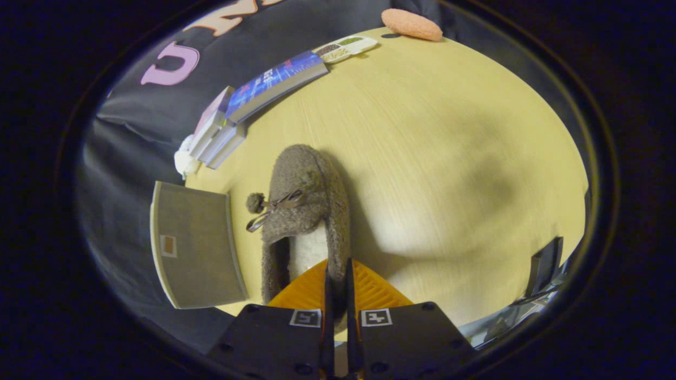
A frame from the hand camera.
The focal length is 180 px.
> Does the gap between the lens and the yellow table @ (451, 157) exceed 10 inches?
No.
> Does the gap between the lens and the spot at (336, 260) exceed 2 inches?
Yes.
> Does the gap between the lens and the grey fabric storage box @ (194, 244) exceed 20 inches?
No.
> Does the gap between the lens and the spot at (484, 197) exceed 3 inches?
Yes.
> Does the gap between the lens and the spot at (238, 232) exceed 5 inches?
Yes.
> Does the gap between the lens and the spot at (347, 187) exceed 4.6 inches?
Yes.
